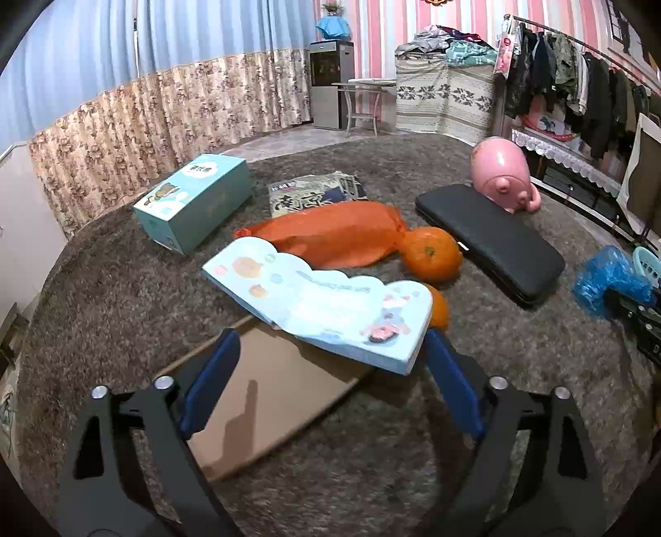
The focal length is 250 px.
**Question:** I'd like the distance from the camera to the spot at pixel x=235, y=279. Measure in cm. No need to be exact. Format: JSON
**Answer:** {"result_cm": 16}

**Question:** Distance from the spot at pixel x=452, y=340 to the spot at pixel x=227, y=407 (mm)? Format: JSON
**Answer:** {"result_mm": 136}

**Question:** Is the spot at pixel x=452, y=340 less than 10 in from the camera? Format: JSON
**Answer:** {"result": true}

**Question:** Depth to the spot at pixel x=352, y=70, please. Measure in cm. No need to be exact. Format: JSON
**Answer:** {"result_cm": 210}

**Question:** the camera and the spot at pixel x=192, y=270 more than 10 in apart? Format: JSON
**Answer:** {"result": false}

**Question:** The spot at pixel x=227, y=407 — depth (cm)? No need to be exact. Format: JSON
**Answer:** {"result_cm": 11}

